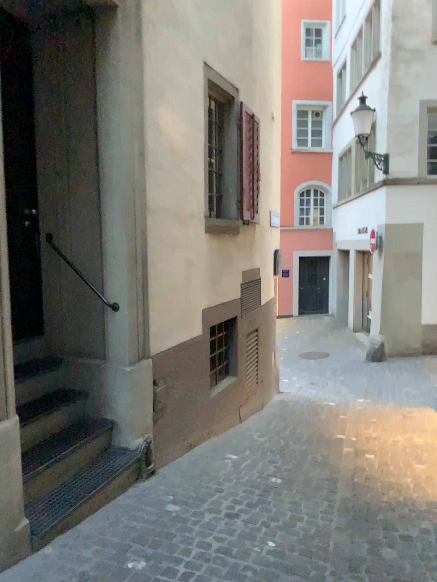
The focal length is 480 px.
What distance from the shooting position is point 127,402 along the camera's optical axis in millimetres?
3320

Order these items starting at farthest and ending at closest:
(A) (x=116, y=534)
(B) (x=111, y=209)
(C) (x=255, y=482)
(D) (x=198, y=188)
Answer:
(D) (x=198, y=188), (C) (x=255, y=482), (B) (x=111, y=209), (A) (x=116, y=534)

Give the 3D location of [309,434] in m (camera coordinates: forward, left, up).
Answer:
(4.76, -0.91, -1.48)

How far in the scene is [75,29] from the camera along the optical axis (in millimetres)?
3281

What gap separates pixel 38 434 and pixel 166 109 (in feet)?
8.17

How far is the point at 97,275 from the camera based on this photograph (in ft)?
11.2

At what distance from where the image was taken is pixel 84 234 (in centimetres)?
340

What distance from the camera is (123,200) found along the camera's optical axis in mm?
3188

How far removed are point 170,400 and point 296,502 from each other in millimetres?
1233

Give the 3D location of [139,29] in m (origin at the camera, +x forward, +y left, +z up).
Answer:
(3.13, 0.51, 1.66)

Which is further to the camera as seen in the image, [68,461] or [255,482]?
[255,482]

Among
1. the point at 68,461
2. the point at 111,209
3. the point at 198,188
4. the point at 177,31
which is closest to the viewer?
the point at 68,461

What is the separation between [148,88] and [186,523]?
2826 millimetres

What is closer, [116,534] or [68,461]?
[116,534]

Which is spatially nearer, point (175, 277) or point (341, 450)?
point (175, 277)

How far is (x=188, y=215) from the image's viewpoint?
13.6 feet

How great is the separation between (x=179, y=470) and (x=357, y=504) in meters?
1.26

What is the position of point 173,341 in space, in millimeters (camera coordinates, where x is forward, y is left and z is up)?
(3904, 361, -457)

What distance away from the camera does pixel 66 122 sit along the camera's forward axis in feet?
11.0

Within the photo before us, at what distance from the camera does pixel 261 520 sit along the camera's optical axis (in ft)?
9.49

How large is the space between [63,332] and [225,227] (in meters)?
2.06

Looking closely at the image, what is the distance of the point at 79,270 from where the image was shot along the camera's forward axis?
3.43 metres

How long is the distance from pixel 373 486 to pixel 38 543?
7.73ft
